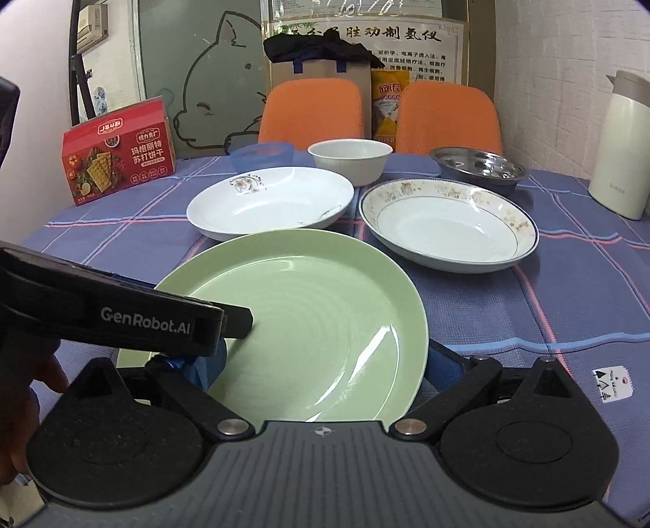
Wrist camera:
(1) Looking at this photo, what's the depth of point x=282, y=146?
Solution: Around 459 mm.
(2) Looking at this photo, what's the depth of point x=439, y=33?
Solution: Around 978 mm.
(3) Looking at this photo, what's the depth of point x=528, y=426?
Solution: Around 48 mm.
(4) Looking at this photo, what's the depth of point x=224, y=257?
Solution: Around 197 mm.
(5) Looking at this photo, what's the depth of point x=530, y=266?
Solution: Around 237 mm.
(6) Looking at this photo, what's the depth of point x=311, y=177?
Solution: Around 366 mm.
